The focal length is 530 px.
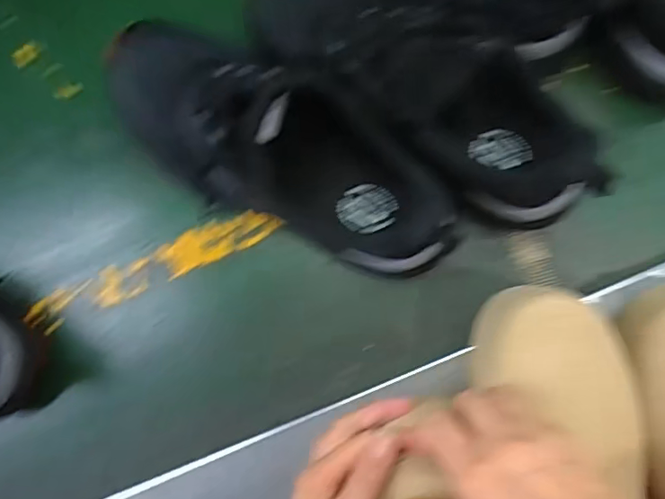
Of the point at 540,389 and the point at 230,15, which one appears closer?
the point at 540,389

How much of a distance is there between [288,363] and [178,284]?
0.12 m

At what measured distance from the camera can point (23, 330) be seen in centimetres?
48.0

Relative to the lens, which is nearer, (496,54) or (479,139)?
(496,54)

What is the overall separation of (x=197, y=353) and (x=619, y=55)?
0.45 m

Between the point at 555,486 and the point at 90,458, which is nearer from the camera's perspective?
the point at 555,486

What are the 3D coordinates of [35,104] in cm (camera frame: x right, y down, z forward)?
(-27.2, -13.3, 51.2)

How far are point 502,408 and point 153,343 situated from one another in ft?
1.05

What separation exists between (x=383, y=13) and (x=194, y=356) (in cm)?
32.9

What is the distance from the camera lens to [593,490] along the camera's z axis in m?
0.24

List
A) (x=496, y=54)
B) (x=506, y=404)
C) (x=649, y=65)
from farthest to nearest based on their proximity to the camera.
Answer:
(x=649, y=65)
(x=496, y=54)
(x=506, y=404)

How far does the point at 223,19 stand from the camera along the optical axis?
1.648ft

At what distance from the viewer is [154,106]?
435mm

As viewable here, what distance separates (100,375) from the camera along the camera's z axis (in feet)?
1.63

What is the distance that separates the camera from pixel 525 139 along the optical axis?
42.8cm

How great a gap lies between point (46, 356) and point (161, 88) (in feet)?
0.85

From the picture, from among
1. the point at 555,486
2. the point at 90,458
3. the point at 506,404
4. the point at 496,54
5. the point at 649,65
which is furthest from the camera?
the point at 90,458

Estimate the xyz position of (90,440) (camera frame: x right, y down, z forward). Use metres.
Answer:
(-0.220, 0.174, 0.497)

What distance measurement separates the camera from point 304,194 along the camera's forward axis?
0.43m

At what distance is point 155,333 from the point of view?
0.49m

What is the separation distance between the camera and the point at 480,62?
0.34 metres

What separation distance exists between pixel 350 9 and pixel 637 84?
26.3 centimetres

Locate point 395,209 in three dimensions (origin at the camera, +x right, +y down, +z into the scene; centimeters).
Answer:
(5.3, -3.3, 44.2)
